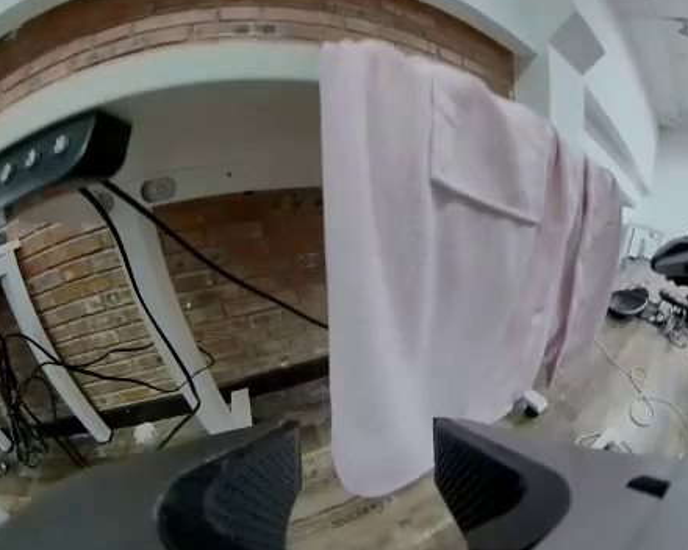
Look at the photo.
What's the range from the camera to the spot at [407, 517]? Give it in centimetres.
It's about 38.7 centimetres away.
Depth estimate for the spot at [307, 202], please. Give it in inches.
The camera is 26.9 inches from the spot at [307, 202].
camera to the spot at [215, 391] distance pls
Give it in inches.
It's about 16.7 inches away.
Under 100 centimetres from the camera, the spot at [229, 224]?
Yes
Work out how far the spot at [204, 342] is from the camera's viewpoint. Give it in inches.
Looks like 26.2 inches.
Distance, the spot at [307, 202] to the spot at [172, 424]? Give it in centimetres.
Best guess: 87.1 centimetres.
